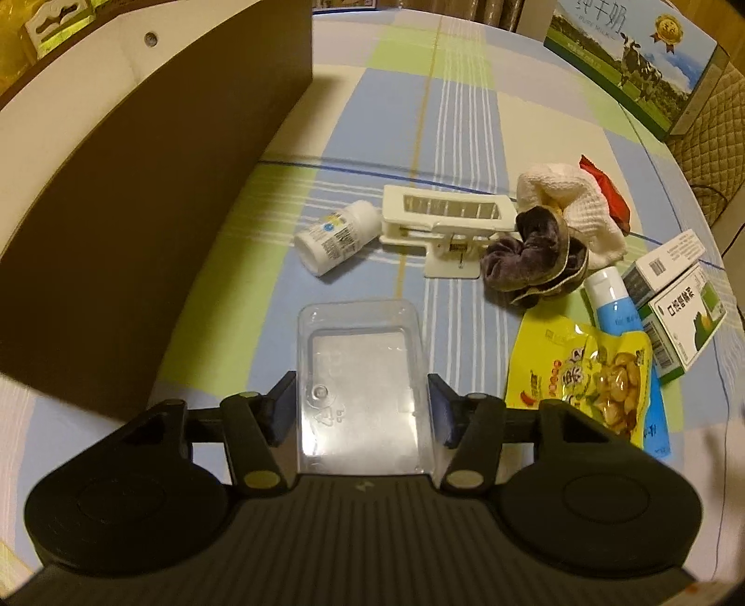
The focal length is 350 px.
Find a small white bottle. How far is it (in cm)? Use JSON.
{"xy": [342, 232], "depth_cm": 18.3}
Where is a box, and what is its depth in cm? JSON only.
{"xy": [660, 266], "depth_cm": 17.2}
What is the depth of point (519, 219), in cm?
17.8
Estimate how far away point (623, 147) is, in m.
0.298
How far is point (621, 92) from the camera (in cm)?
34.6
